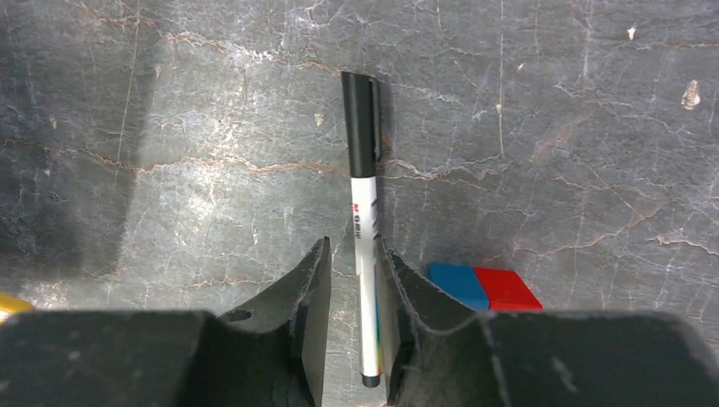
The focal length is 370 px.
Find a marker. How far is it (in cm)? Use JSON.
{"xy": [360, 89], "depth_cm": 13.9}
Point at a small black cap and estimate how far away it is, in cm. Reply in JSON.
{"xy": [370, 381], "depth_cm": 17.2}
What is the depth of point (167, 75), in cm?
15.6
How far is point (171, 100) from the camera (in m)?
0.159
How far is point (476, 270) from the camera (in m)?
0.159
